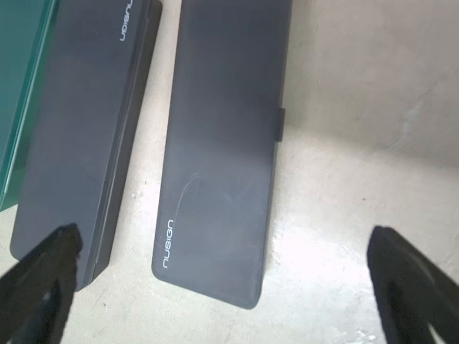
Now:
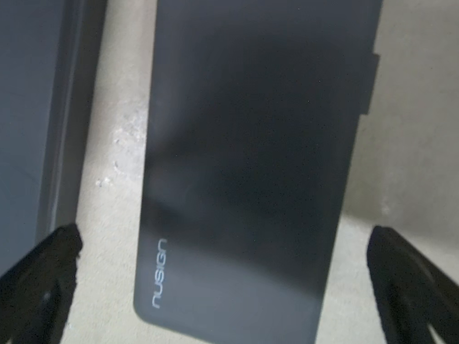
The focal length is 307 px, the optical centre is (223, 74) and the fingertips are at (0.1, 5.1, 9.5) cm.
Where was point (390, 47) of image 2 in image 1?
[303, 106]
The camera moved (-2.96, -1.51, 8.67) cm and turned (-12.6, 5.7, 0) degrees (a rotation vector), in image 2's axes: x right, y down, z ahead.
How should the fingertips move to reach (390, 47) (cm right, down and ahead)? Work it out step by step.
Same point in image 1: (303, 106)
Lens distortion: small
With the camera's turn undone = (303, 106) rotated by (12.6, -5.7, 0) degrees = (271, 38)
Parallax in x = 271 - 390 = -119 px
Pixels from centre = 271 - 223 = 48 px
Depth = (focal length × move right - pixels from centre × move ahead) / parallax = (307 × (-2.96) - 48 × 8.67) / (-119) = (-908.72 - 416.16) / (-119) = -1324.88 / (-119) = 11.1 cm
Right of the camera = (x - centre x) × depth / focal length = (390 - 223) × 11.1 / 307 = 6.0 cm
Down from the camera = (y - centre y) × depth / focal length = (47 - 74) × 11.1 / 307 = -1.0 cm
From the fingertips = (right, down, depth) - fingertips = (6.0, -1.0, 11.1) - (0.1, 5.1, 9.5) = (5.9, -6.1, 1.6) cm
Between the fingers? no
